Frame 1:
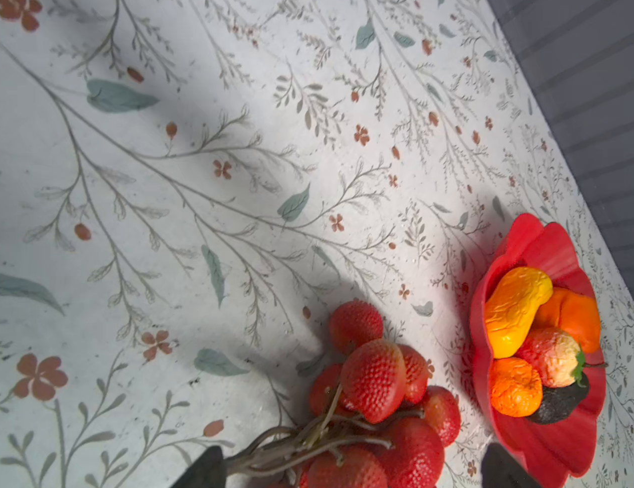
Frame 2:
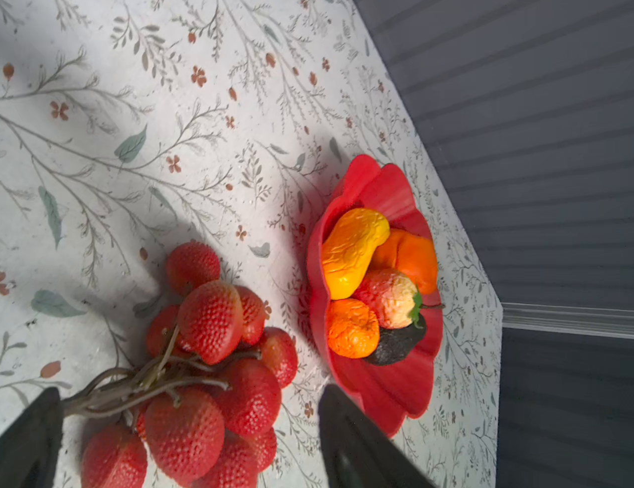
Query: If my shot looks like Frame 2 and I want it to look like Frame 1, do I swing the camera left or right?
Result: Left.
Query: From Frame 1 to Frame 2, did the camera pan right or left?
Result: Right.
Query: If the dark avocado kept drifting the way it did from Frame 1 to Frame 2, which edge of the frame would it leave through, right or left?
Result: Left.
